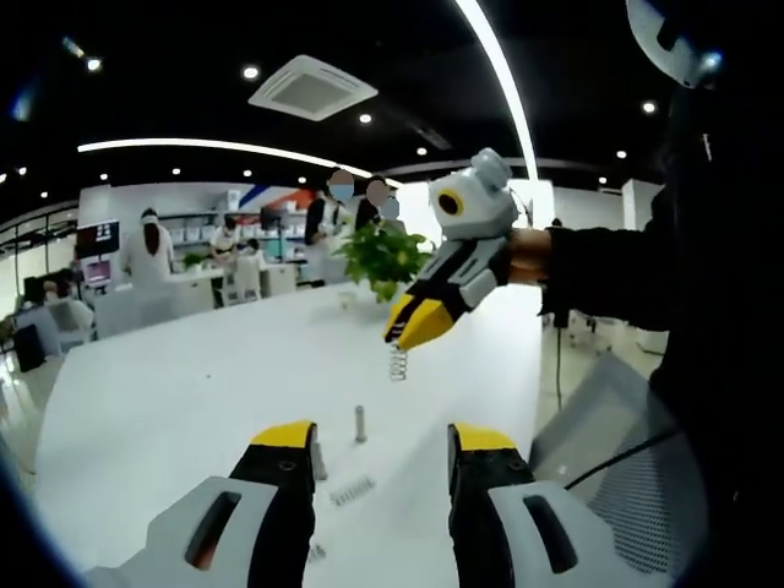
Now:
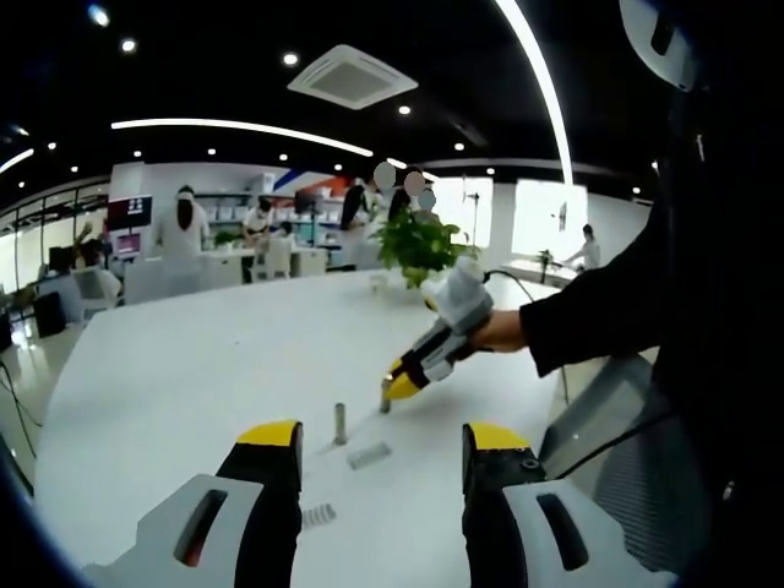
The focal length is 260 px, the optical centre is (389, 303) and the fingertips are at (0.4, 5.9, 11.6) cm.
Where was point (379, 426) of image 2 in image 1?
[359, 458]
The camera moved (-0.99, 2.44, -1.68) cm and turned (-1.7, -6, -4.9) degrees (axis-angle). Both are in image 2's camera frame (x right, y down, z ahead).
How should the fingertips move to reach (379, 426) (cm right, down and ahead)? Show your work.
Match in image 1: (359, 458)
Lens distortion: too large to triangulate
Depth ≈ 32.0 cm
Right of the camera ≈ -1.3 cm
Down from the camera ≈ 16.5 cm
Offset = (right, down, depth) - fingertips = (-1.3, 16.5, 32.0) - (0.4, 5.9, 11.6) = (-1.7, 10.6, 20.4) cm
Would closing now pinch that exact spot? no
